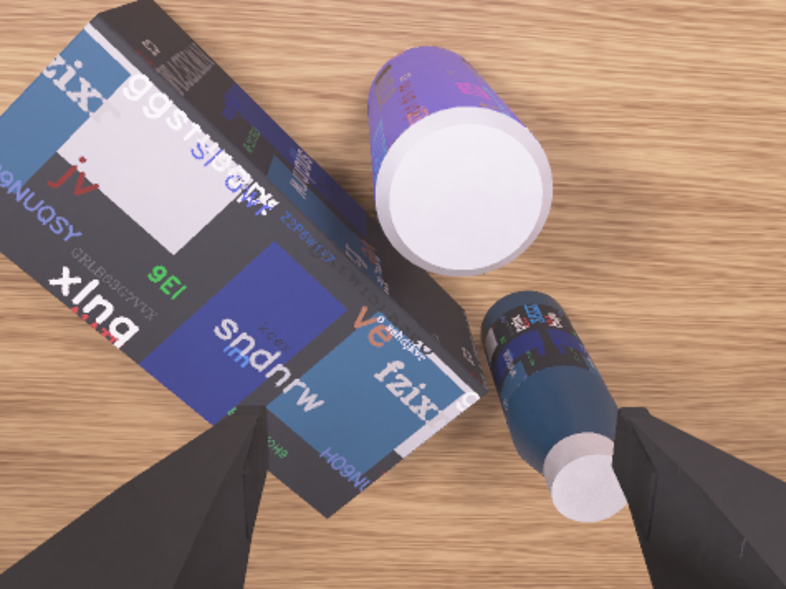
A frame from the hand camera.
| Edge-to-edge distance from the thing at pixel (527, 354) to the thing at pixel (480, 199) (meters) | 0.078 |
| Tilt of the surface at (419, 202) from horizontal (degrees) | 0 |
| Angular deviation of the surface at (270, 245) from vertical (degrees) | 90 |
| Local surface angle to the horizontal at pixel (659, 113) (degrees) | 0 |
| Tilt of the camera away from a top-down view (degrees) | 26 |
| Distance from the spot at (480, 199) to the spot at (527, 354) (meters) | 0.129 |
